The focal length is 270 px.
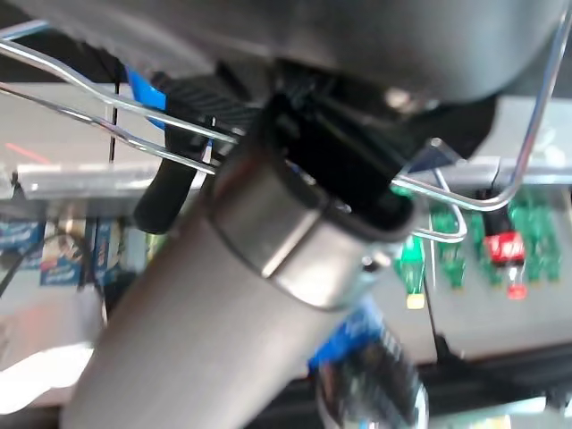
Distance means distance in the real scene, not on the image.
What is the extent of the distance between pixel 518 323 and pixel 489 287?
116 mm

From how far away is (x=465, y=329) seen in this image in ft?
2.180

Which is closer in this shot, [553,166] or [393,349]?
[393,349]

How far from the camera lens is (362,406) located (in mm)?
147

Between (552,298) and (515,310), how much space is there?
121 mm

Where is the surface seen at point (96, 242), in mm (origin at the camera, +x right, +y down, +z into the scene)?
(-390, 26, 549)

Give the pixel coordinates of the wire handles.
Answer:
(134, 106)

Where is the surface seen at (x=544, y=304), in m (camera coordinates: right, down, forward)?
(0.675, 0.195, 0.692)

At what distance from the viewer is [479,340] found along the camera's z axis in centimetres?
66.1

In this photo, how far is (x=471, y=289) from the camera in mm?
685

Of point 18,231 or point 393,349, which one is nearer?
point 393,349

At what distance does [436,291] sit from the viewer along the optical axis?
2.222ft

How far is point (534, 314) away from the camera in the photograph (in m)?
0.685

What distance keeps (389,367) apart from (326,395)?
0.130 ft

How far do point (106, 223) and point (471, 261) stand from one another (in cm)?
87.1

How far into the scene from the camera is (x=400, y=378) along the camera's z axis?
5.76 inches

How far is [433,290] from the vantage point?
2.224 ft

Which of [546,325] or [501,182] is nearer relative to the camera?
[501,182]
